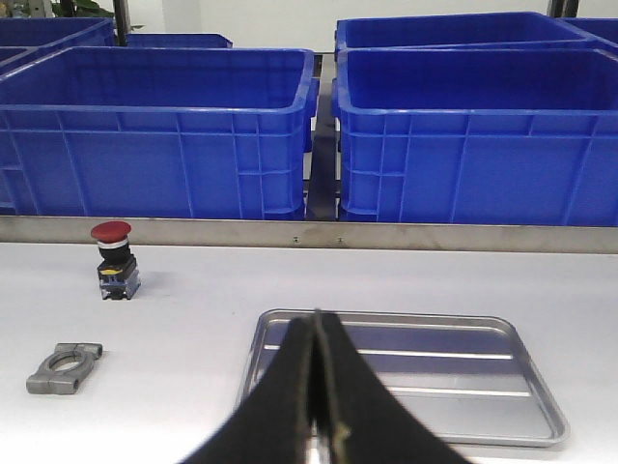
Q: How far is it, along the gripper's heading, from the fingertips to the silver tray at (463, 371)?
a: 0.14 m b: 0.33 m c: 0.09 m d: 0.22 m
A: d
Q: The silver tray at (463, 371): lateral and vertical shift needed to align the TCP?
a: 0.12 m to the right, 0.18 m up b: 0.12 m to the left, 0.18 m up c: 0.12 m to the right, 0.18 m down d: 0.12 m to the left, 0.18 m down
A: c
